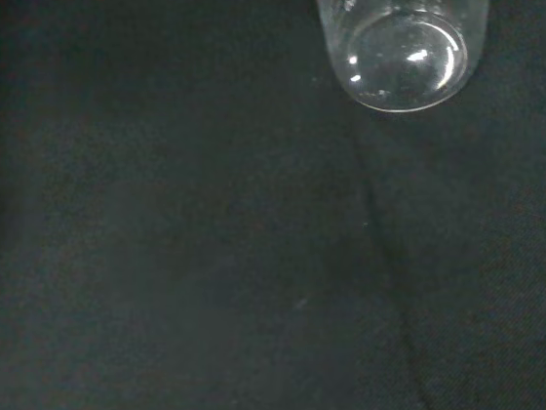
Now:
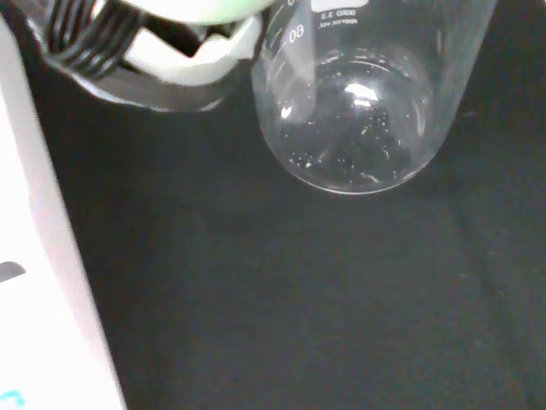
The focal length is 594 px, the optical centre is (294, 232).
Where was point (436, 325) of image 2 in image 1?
[279, 133]
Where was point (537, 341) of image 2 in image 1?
[386, 134]
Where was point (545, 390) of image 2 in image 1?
[388, 184]
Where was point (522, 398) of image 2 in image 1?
[362, 195]
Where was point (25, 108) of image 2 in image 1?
out of view
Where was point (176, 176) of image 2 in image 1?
[26, 19]
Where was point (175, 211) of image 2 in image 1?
[22, 54]
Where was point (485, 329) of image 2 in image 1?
[330, 130]
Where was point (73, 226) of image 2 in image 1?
out of view
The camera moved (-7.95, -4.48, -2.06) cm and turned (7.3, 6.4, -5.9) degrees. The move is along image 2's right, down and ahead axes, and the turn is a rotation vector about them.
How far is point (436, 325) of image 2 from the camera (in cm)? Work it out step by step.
In image 1: (279, 133)
Lens distortion: small
Corrected for the turn = (279, 133) rotated by (-7.3, -6.4, 5.9) degrees = (219, 205)
Shift in x = 219 - 436 = -217 px
Pixels from centre = 219 - 294 = -75 px
Depth = (focal length × move right - pixels from centre × move ahead) / shift = (594 × (-7.95) - (-75) × (-2.06)) / (-217) = (-4722.3 - 154.5) / (-217) = -4876.8 / (-217) = 22.5 cm
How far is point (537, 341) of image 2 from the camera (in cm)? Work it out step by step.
In image 1: (386, 134)
Lens distortion: small
Corrected for the turn = (386, 134) rotated by (-7.3, -6.4, 5.9) degrees = (324, 217)
Shift in x = 324 - 537 = -213 px
Pixels from centre = 324 - 294 = 30 px
Depth = (focal length × move right - pixels from centre × move ahead) / shift = (594 × (-7.95) - 30 × (-2.06)) / (-213) = (-4722.3 - (-61.8)) / (-213) = -4660.5 / (-213) = 21.9 cm
